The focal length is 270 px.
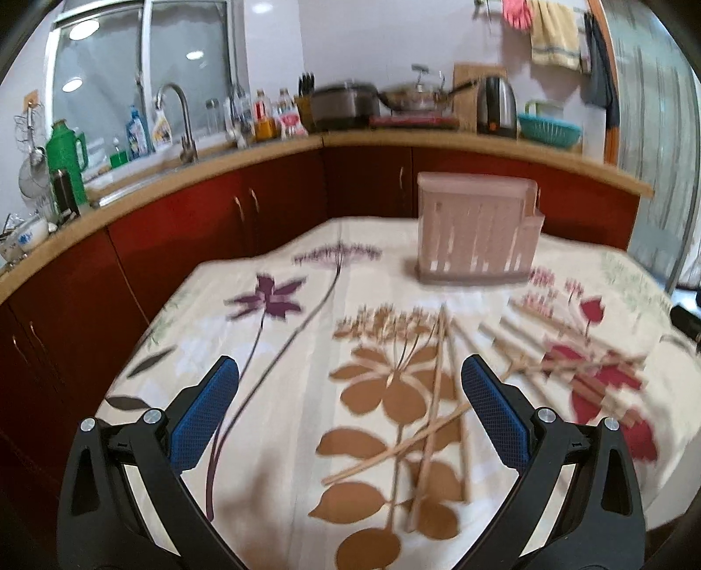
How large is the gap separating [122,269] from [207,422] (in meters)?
0.633

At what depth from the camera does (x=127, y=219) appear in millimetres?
444

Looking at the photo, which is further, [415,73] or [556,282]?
[415,73]

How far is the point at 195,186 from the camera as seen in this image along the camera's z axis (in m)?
0.575

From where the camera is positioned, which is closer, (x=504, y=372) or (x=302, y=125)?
(x=504, y=372)

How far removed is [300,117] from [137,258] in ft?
3.223

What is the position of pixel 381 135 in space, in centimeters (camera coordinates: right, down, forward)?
(9.6, -47.4, 77.2)

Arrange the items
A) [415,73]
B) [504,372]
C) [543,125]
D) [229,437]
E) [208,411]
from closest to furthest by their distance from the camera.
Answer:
[208,411], [229,437], [504,372], [543,125], [415,73]

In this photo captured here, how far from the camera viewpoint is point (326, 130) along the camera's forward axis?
3.355 feet

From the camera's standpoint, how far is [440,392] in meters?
0.233

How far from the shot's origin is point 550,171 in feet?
1.753

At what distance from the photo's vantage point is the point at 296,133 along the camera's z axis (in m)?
1.053

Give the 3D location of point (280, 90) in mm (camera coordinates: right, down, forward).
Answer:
(-351, -949, 1052)

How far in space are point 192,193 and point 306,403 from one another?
1.974ft

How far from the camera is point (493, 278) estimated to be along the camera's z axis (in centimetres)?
35.5

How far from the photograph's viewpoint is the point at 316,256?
1.588 feet

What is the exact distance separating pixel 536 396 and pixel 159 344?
0.471m

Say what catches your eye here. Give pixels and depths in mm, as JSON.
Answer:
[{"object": "perforated pink utensil holder", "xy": [475, 234], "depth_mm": 320}, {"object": "kettle", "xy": [495, 105], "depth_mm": 627}, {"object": "desk", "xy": [280, 350], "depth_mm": 295}]
